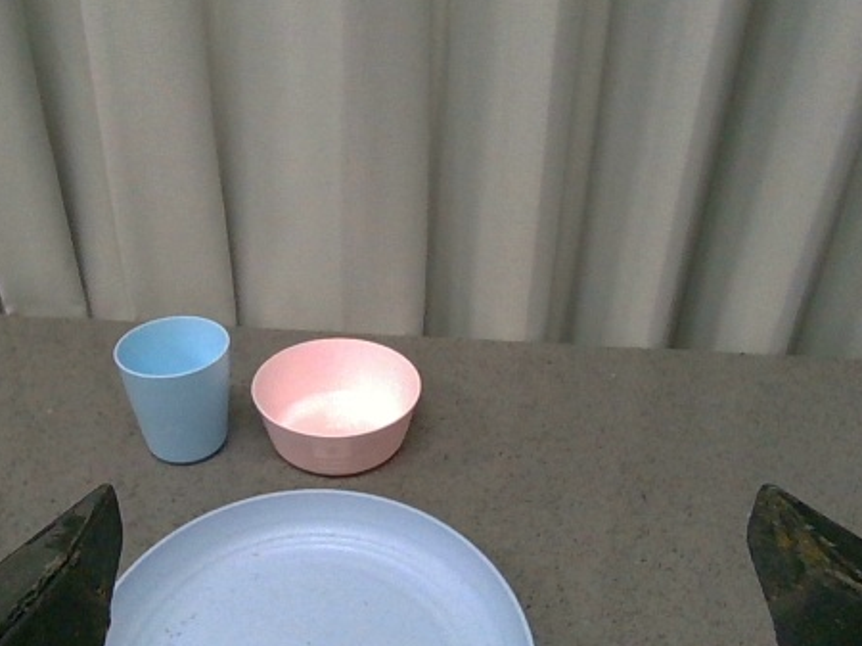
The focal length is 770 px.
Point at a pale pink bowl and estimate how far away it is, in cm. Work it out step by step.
Location: (338, 399)
Edge pixels: (255, 406), (414, 406)
Span in pixels = 414 − 255 = 159 px
Actual span ≈ 11.3 cm
Distance = focal length × actual span ÷ span in pixels = 770 × 11.3 ÷ 159 = 54.7 cm
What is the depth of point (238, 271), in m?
0.688
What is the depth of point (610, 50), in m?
0.586
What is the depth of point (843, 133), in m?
0.567
